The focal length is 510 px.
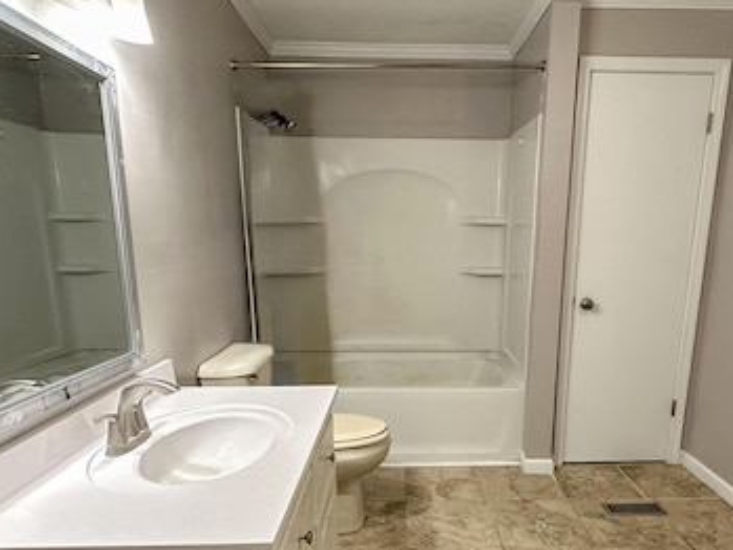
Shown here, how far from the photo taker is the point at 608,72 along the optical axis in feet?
8.29

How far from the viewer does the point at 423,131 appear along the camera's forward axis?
140 inches

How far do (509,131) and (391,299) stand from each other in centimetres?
135

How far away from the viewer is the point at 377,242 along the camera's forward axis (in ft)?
12.0

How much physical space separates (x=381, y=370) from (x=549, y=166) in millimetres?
1764

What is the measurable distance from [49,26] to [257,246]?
83.8 inches

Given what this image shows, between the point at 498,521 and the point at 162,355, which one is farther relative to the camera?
the point at 498,521

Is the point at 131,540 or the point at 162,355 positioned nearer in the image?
the point at 131,540

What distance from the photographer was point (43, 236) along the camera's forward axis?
3.92 ft

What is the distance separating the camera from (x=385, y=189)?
3.64m

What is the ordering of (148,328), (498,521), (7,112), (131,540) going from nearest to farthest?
(131,540), (7,112), (148,328), (498,521)

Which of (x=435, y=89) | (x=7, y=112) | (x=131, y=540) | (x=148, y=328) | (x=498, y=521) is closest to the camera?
(x=131, y=540)

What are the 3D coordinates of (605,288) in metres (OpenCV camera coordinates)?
(1.26, 0.09, 2.57)

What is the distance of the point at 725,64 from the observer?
247 centimetres

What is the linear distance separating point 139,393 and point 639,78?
8.33 feet

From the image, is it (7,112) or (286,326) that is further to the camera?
(286,326)

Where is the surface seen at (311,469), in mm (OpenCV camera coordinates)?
(-119, 450, 1121)

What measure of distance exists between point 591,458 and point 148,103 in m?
2.61

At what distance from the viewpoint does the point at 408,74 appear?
3492 mm

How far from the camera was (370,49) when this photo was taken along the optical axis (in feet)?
10.9

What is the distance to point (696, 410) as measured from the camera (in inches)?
97.6

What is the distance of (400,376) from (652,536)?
1877 mm

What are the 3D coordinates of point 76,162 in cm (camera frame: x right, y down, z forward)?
(-66, -24, 134)
